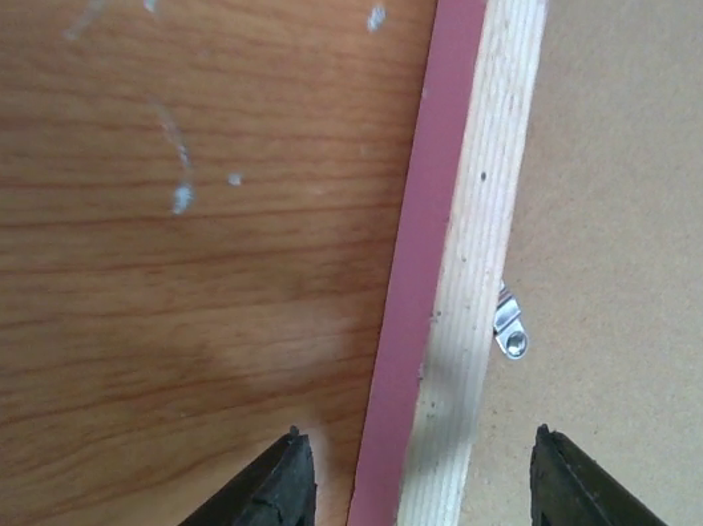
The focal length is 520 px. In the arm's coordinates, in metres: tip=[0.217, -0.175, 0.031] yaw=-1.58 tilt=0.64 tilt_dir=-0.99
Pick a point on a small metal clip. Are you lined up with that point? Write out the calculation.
Small metal clip: pixel (509, 332)
Going straight down, the gripper lands at: (400, 449)
Gap right in the picture ≈ 0.038 m
Gap up in the picture ≈ 0.017 m
Picture right, in the arm's axes = (cos(yaw), sin(yaw)) = (cos(-1.58), sin(-1.58)) = (-0.009, -1.000)
Picture up, in the arm's axes = (-sin(yaw), cos(yaw)) = (1.000, -0.009)
Move = gap right × picture right + gap up × picture up = 0.038 × (-0.009, -1.000) + 0.017 × (1.000, -0.009) = (0.017, -0.038) m
Target = tip + move = (0.217, -0.175) + (0.017, -0.038) = (0.234, -0.213) m
Distance to move = √(0.017² + (-0.038)²) = 0.042 m
Lined up (within 0.02 m)? 0.042 ≥ 0.02, so no
